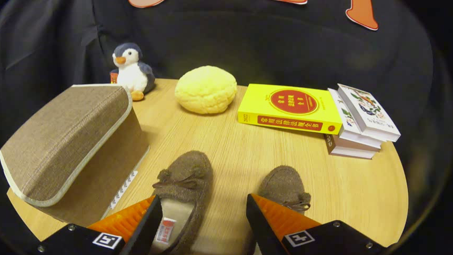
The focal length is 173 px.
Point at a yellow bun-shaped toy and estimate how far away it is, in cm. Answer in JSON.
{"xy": [206, 89], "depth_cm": 42.6}
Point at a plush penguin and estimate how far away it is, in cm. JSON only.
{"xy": [131, 70], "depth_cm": 52.0}
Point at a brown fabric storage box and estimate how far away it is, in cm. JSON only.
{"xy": [73, 148], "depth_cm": 17.9}
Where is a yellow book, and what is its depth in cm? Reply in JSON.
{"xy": [289, 109], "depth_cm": 39.3}
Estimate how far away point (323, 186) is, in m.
0.262
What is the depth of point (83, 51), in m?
0.716
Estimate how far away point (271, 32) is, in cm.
49.6
